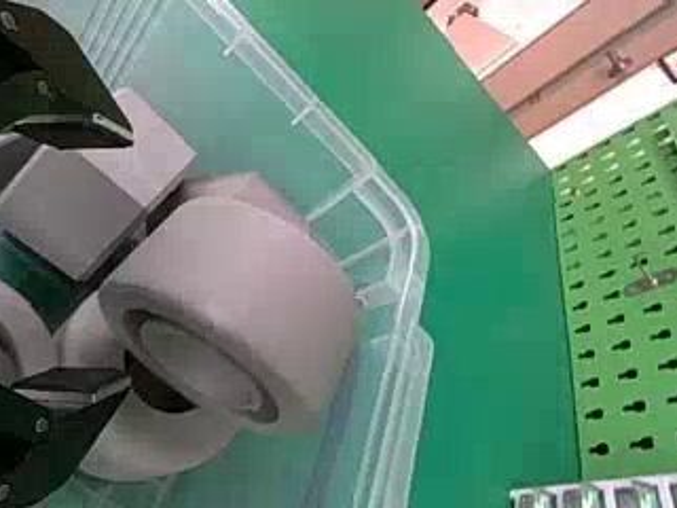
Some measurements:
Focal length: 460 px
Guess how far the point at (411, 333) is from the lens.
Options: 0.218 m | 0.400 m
0.218 m
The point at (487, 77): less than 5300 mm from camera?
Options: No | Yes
Yes
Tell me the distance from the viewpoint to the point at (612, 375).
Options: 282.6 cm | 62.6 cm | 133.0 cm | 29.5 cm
62.6 cm
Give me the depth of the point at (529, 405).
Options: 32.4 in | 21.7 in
21.7 in
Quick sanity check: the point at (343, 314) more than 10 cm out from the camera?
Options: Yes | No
Yes
